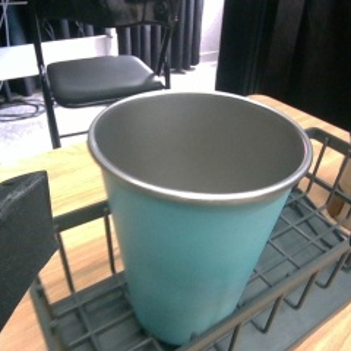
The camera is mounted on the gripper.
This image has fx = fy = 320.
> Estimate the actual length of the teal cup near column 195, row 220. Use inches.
I'd say 4.0 in.
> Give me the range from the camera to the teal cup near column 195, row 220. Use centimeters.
Looks like 10.0 cm.
